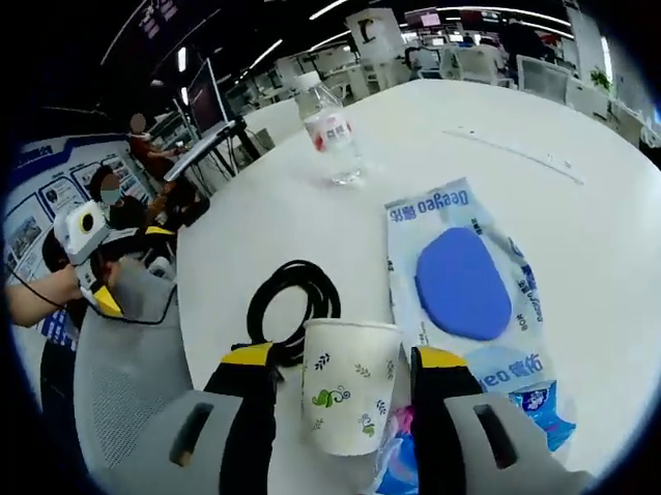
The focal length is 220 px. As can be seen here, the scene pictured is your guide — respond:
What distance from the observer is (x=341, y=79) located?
138.98 inches

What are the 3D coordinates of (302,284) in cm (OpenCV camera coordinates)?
(-3.0, 3.9, 22.8)

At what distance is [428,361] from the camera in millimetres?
84

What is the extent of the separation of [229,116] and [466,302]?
0.779 metres

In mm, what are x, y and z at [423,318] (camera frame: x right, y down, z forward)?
(72, 55, 153)

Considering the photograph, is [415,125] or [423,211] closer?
[423,211]

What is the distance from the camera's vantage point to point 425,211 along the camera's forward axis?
217mm

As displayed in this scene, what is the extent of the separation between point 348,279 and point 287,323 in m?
0.076

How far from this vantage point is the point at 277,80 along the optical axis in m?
4.065

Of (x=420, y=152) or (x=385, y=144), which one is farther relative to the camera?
(x=385, y=144)

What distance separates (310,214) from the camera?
30.8 cm

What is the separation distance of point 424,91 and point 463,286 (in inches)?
29.66

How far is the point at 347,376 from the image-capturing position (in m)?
0.099

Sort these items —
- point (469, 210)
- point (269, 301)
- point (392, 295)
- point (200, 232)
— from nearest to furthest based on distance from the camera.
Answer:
point (392, 295) → point (469, 210) → point (269, 301) → point (200, 232)

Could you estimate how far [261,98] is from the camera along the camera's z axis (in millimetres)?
4253

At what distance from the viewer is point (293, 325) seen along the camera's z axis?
202 millimetres

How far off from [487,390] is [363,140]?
45.7cm

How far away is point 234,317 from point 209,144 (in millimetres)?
533

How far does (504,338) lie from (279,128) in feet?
6.959

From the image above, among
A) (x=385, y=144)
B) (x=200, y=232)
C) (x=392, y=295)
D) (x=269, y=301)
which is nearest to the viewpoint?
(x=392, y=295)

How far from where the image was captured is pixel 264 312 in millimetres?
226

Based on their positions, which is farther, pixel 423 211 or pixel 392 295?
pixel 423 211

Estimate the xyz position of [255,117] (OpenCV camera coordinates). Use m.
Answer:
(-0.703, -1.197, 1.675)
